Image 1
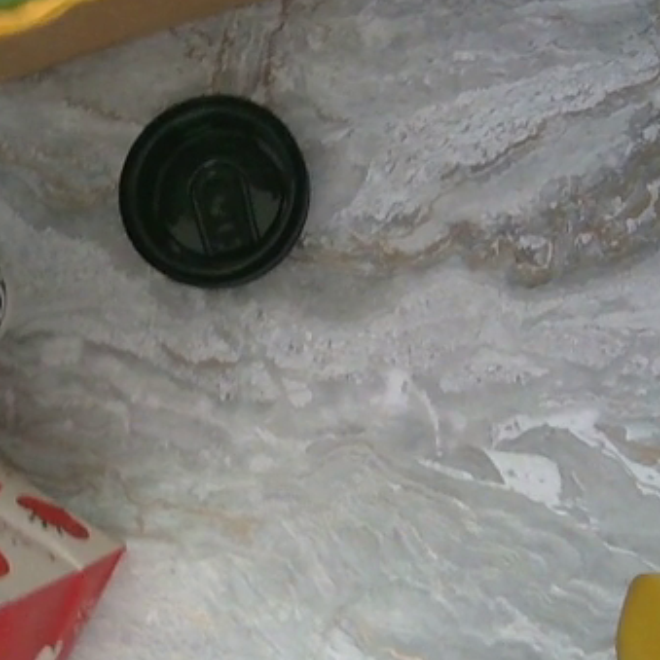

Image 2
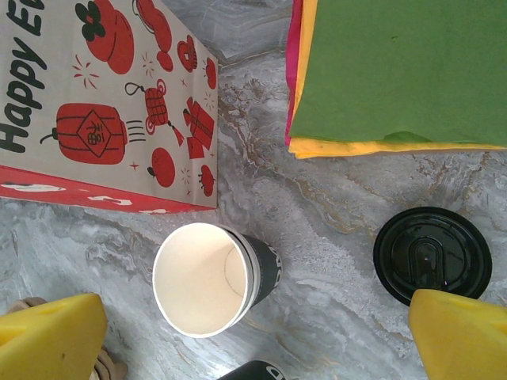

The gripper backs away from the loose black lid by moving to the left.
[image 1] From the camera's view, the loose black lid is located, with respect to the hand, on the left.
